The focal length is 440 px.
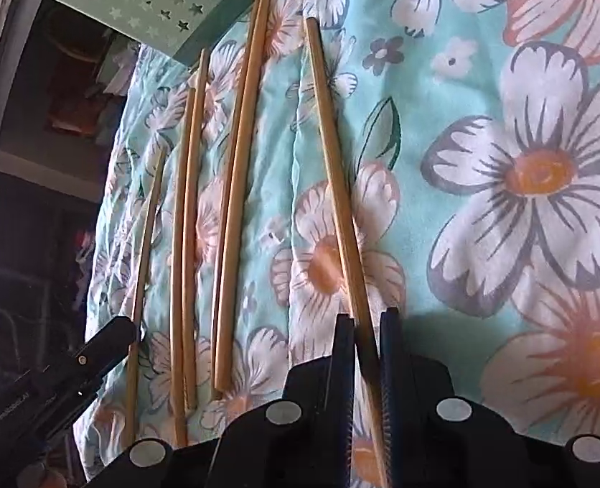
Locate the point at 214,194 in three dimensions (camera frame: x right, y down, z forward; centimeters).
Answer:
(-4.7, -2.6, 23.6)

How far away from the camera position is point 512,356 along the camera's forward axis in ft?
0.316

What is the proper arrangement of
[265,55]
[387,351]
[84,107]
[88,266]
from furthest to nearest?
[88,266]
[84,107]
[265,55]
[387,351]

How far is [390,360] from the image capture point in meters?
0.095

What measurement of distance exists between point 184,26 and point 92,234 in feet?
3.441

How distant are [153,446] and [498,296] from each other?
0.087 m

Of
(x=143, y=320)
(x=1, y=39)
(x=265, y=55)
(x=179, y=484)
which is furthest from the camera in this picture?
(x=1, y=39)

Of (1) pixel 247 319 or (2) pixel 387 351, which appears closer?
(2) pixel 387 351

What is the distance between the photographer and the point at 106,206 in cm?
38.9

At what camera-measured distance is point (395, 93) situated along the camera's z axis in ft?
0.469

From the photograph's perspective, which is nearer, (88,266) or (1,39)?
(1,39)

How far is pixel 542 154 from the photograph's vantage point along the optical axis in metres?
0.098

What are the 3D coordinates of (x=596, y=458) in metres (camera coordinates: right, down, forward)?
(0.049, 0.039, 0.057)

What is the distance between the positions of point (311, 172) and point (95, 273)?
1.010 feet

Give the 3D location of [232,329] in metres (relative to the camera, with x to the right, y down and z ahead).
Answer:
(-0.031, 0.038, 0.196)

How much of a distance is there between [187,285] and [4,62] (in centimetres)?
67.1

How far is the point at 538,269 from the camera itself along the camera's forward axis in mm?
95

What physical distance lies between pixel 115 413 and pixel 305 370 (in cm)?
23.0

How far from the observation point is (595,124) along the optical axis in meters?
0.086

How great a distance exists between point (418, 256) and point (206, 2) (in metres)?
0.242

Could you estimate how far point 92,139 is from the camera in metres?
1.099

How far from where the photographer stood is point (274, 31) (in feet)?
0.746
